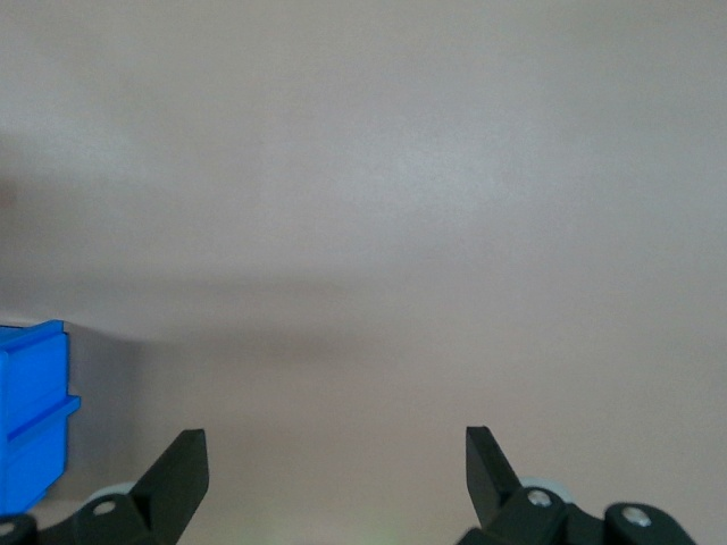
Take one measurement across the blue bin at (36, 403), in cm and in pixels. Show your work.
Actual span ~ 24.2 cm
Edge pixels: (40, 325), (40, 499)
Apparent span = 499 - 325 = 174 px
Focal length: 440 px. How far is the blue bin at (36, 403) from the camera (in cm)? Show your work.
Depth = focal length * actual span / apparent span = 440 * 24.2 / 174 = 61.2 cm
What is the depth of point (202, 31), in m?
0.59
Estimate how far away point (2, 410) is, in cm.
52.1
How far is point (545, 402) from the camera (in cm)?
66.9
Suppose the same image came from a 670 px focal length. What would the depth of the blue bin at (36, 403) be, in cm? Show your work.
Depth = focal length * actual span / apparent span = 670 * 24.2 / 174 = 93.2 cm
